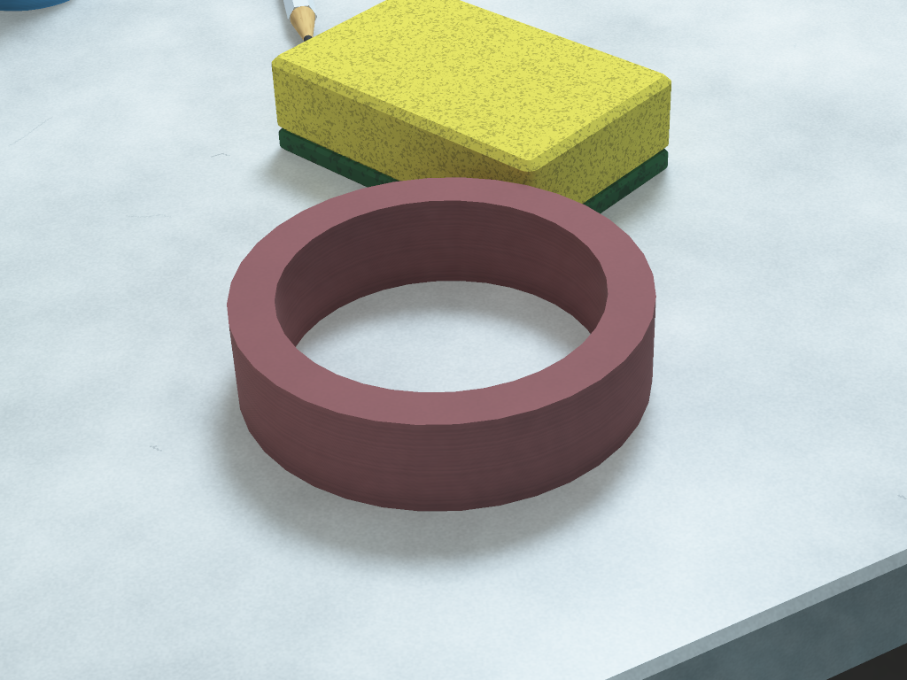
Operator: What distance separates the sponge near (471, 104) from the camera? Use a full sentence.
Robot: The camera sees the sponge near (471, 104) at a depth of 46.3 centimeters.
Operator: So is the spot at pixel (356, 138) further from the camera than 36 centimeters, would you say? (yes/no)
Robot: Yes.
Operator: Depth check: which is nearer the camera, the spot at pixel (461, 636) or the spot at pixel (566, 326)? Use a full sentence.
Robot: Looking at the spot at pixel (461, 636) and the spot at pixel (566, 326), the camera sits closer to the spot at pixel (461, 636).
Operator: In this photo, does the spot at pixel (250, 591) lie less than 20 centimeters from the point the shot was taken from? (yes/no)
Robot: No.
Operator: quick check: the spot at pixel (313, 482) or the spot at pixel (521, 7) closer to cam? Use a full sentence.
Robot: Between the spot at pixel (313, 482) and the spot at pixel (521, 7), the lens is nearest to the spot at pixel (313, 482).
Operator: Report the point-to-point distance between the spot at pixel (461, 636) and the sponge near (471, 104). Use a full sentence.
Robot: The vector from the spot at pixel (461, 636) to the sponge near (471, 104) has a length of 16.5 centimeters.
